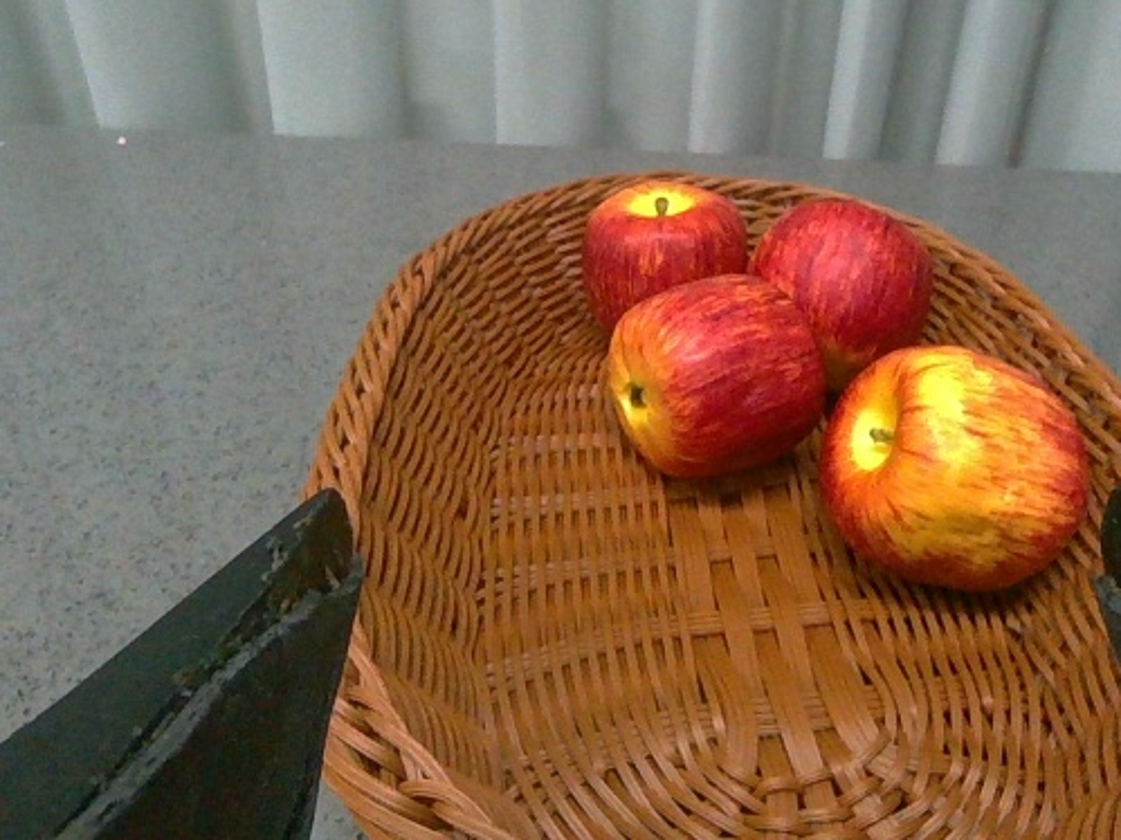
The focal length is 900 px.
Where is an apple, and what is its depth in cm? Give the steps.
Position in the image: (715, 371)
Edge pixels: (615, 411), (815, 344)
Size in the image = √((815 − 615)² + (411 − 344)²) = 211 px
Actual size ≈ 7.1 cm
Distance = focal length × actual size / size in the image = 900 × 7.1 / 211 = 30.3 cm
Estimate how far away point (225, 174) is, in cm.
58.4
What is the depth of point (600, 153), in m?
0.644
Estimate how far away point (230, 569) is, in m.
0.081
